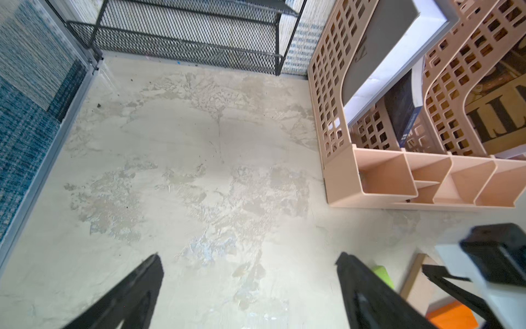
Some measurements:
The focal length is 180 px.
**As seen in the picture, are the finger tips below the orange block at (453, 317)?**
No.

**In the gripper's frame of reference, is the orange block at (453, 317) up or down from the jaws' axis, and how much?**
235 mm down.

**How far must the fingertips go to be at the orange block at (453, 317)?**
390 mm.

